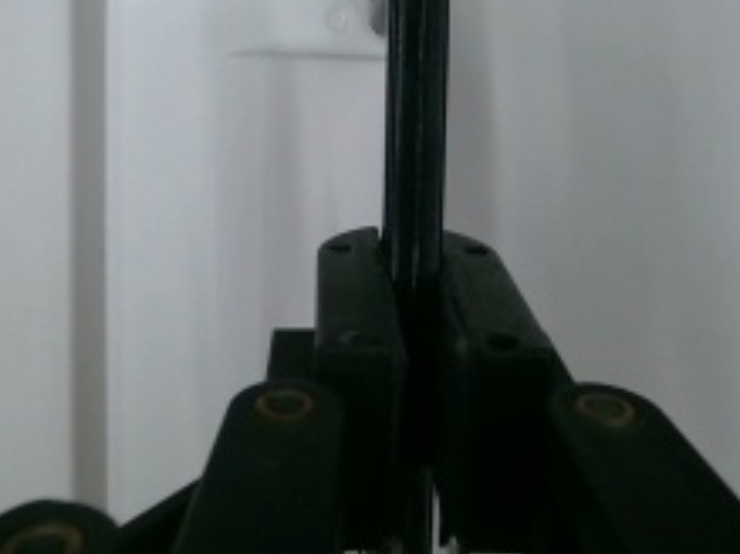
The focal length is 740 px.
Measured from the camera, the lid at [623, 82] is 16 cm away.
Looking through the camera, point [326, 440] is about 7 cm away.
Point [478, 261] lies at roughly 10 cm from the camera.
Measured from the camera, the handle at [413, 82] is 9 cm away.
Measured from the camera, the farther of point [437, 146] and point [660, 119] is point [660, 119].
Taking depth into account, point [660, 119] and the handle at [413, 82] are 9 cm apart.
